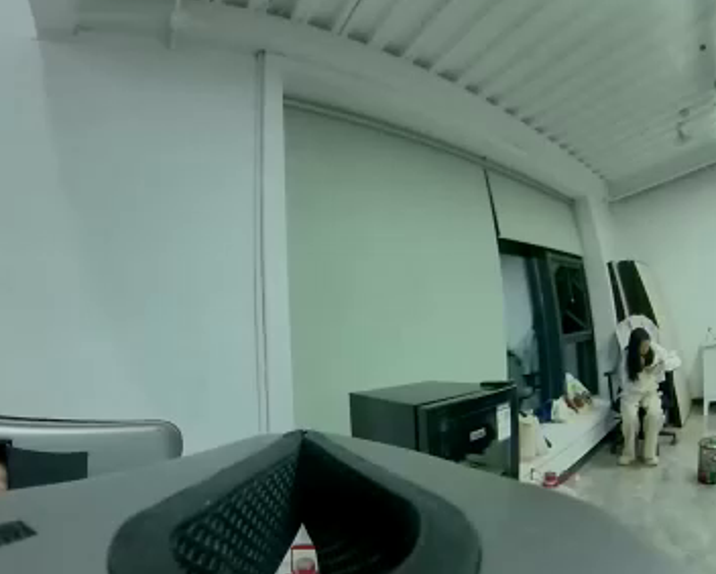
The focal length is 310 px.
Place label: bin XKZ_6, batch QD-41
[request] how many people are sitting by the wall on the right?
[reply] There is one person sitting there.
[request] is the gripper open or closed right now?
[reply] Can't tell from this view
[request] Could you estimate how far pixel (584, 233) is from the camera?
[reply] Roughly 3.28 m.
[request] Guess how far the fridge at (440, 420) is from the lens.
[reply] Roughly 0.75 m.
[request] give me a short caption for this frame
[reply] A wide-angle view of a pale-walled room with a black box-shaped unit near a window and someone seated in the far corner.
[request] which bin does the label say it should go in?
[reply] XKZ_6
